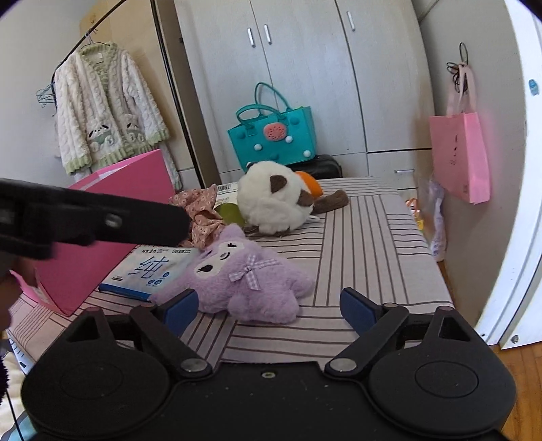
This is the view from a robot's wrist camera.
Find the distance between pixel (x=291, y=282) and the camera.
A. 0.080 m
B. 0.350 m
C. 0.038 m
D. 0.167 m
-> D. 0.167 m
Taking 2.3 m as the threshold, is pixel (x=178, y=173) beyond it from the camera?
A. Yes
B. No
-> B. No
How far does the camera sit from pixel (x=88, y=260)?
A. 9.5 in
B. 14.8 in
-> A. 9.5 in
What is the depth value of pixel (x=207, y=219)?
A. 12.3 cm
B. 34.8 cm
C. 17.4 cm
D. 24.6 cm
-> D. 24.6 cm
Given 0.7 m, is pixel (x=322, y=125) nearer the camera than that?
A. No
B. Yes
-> A. No
